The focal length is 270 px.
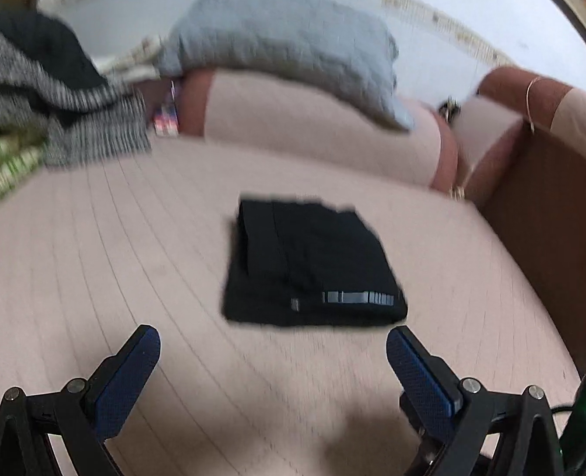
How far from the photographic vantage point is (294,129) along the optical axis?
24.30 inches

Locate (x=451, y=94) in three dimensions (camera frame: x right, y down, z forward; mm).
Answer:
(608, -544, 783)

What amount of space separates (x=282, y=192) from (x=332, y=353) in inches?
11.72

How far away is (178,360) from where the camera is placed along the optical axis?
0.639ft

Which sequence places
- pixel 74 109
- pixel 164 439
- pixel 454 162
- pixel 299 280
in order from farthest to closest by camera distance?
pixel 454 162
pixel 74 109
pixel 299 280
pixel 164 439

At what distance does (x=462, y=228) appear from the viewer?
547mm

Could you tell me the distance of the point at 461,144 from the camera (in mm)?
706

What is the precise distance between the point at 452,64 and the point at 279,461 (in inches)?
45.63

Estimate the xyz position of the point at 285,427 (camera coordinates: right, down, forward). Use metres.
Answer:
(-0.003, 0.147, 0.172)

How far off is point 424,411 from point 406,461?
0.171 m

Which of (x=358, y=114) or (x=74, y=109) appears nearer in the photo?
(x=74, y=109)

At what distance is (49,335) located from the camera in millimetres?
159

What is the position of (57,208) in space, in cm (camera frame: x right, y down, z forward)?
(-35.4, -4.9, 29.0)

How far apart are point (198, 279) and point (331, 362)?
16.1 cm

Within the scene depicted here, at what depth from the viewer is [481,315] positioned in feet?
1.072

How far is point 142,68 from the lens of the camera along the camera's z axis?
50.1 cm

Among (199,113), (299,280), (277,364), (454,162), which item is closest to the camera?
(277,364)

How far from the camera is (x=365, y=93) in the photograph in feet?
1.829

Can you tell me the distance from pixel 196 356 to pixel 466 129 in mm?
958

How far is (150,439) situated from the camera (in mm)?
134

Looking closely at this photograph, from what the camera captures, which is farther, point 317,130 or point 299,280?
point 317,130

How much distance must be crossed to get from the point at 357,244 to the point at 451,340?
0.177 meters

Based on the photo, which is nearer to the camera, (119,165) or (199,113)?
(119,165)
